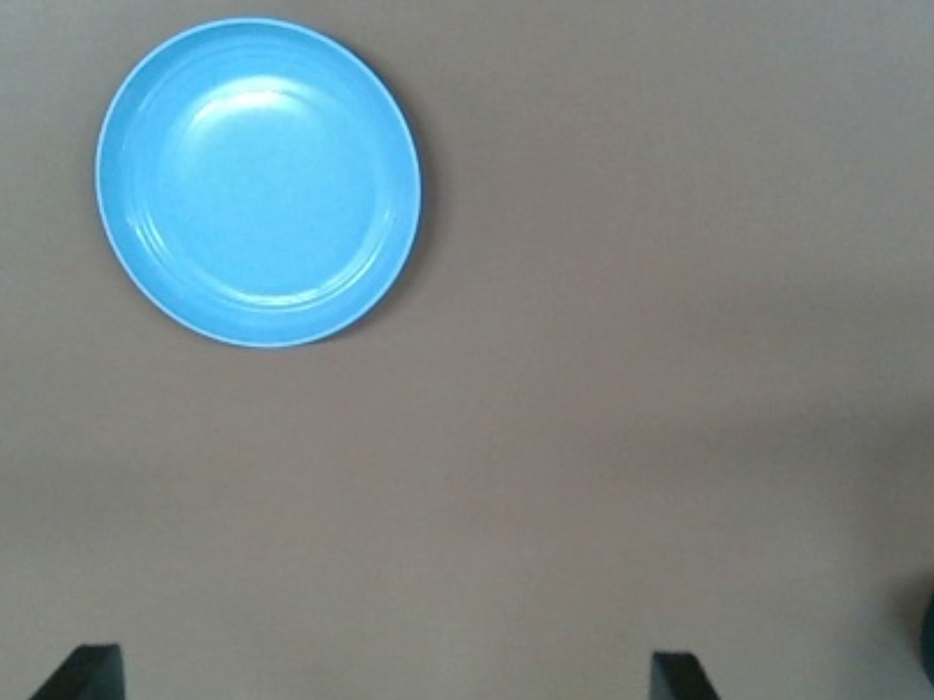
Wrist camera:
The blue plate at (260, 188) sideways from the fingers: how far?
My estimate is 10.7 centimeters to the left.
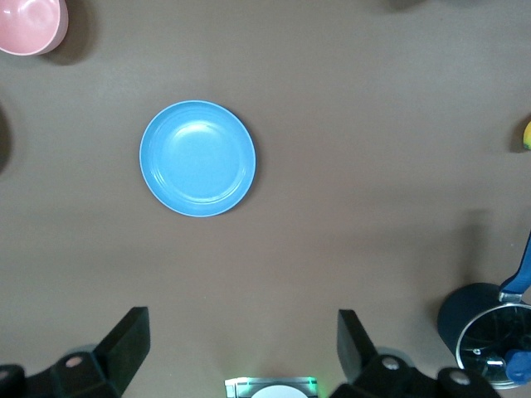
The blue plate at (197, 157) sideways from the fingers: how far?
My estimate is 10.8 centimeters to the left.
